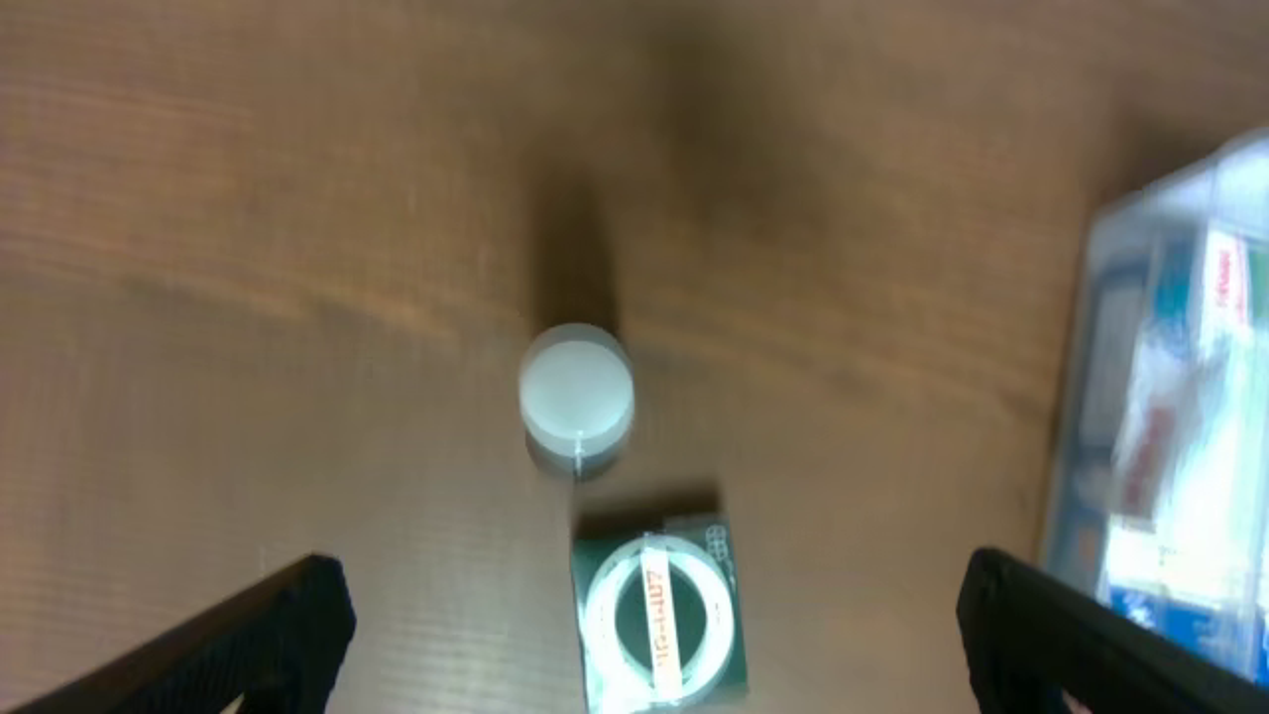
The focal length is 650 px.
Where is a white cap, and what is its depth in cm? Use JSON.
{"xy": [576, 367], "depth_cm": 16.5}
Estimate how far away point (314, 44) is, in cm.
27.8
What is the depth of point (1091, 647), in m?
0.069
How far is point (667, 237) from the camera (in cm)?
28.4
